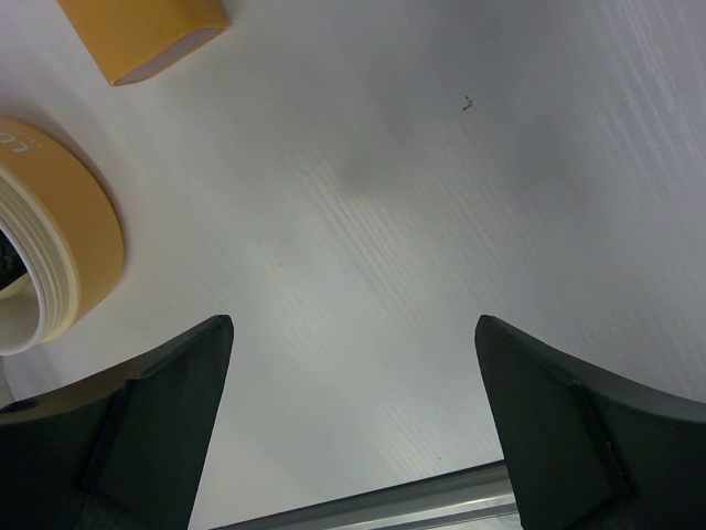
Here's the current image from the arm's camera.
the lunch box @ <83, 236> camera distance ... 20.6 cm
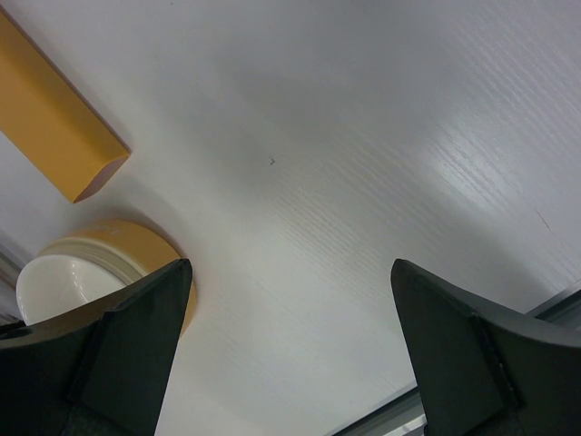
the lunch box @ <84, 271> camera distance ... 24.6 cm
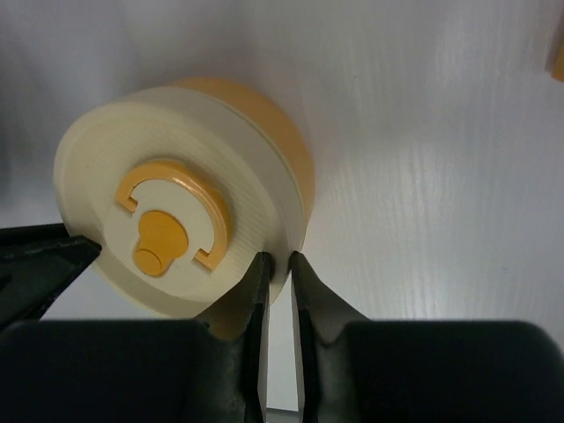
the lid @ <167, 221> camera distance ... 14.7 cm
